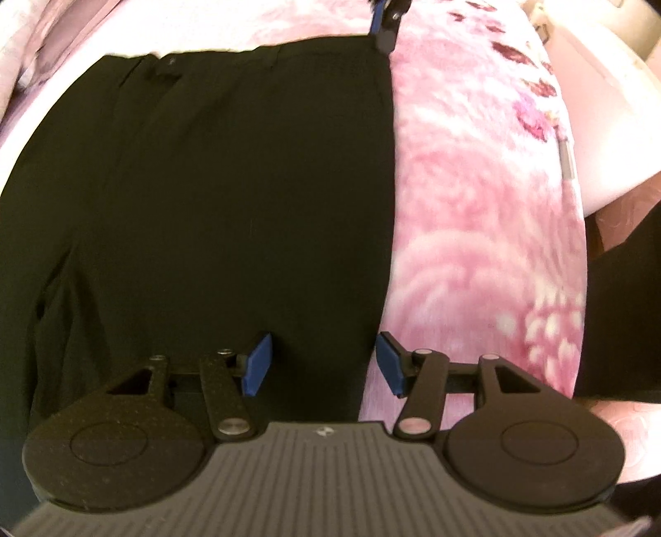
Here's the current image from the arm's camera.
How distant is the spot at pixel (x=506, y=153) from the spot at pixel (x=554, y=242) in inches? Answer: 3.0
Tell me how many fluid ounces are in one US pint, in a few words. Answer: 16 US fluid ounces
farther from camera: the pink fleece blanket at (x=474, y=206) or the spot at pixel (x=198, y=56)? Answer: spot at pixel (x=198, y=56)
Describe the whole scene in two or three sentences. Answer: A black garment that looks like a pair of trousers is spread over a soft pink and white floral covering. Dark gripper parts with blue tips reach in from the bottom, and a similar blue and black tip is at the top edge. A white object and some reddish-brown flooring can be seen on the right.
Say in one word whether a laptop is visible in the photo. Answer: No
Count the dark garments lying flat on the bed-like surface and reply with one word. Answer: One
